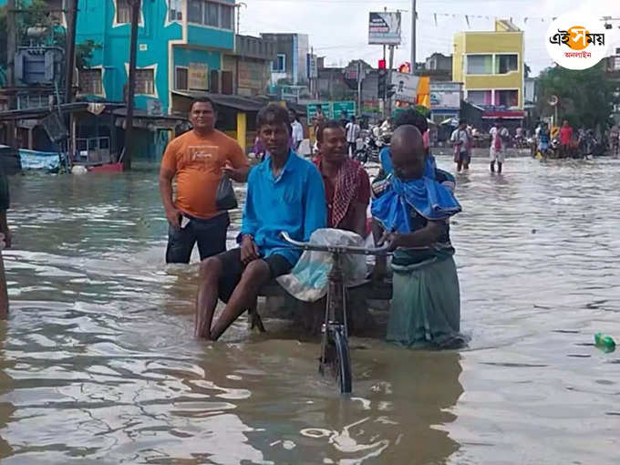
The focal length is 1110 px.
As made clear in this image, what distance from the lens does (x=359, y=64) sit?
4478cm

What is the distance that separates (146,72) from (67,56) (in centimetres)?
1475

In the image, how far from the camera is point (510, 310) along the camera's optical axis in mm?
8742

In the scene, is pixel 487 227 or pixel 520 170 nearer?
pixel 487 227

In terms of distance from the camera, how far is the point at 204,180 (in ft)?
28.6

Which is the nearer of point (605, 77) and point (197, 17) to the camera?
point (197, 17)

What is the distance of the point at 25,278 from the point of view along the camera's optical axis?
33.3 feet

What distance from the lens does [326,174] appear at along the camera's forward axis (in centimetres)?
746

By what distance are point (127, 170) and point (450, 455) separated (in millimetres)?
29823

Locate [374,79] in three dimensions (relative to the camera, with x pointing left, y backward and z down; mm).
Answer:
(-3245, -56062, -7709)

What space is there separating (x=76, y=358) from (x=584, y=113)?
217 ft

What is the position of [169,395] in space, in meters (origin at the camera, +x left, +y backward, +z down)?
(0.75, -5.88, 0.86)

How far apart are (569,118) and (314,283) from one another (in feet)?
215

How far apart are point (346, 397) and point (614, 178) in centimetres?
2501

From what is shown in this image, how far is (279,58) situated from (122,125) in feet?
122

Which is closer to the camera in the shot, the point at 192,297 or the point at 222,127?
the point at 192,297

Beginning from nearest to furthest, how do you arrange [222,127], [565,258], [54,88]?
[565,258] < [54,88] < [222,127]

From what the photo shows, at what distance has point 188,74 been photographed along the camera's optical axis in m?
49.8

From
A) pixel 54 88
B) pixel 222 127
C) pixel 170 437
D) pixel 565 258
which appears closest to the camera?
pixel 170 437

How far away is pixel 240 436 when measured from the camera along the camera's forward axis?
16.8 ft

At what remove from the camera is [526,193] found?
22.5 metres

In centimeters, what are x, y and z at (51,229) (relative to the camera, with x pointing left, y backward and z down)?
(343, -1474, -4)

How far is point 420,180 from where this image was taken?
6.55 meters
